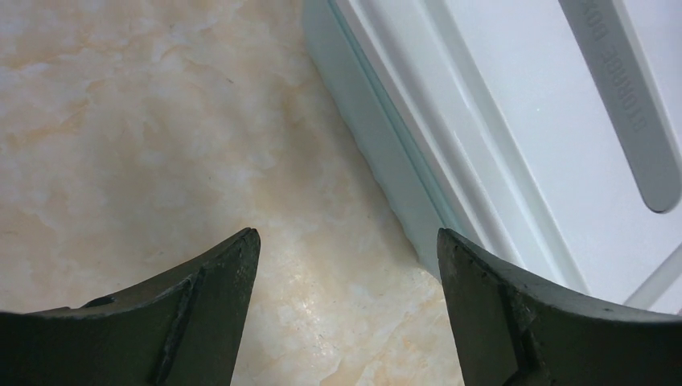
Find the depth of the point at (x=493, y=100). Answer in millimeters. Digits only. 150
Would the point at (x=254, y=78) be more than 100 mm from the camera in this shot? Yes.
How far is the point at (x=643, y=23) from the point at (x=493, y=100)? Answer in millimeters. Digits only. 94
i need the depth for the point at (x=615, y=295)
Answer in millimeters. Digits only. 173
So how far away from us is the point at (x=526, y=75) in this picture? Answer in millimeters. Digits only. 154
Camera distance of the point at (x=643, y=23)? Answer in millimeters. Digits only. 168
the depth at the point at (x=422, y=75)? Answer in millimeters. Digits only. 141
